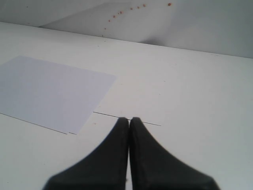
Prompt: Estimate how far from the lens the paper @ <51, 91> is. A rough figure will do.
Response: 44 centimetres.

Prompt: Determine whether the paper @ <51, 91> is positioned to the right of the gripper in the frame.
Response: No.

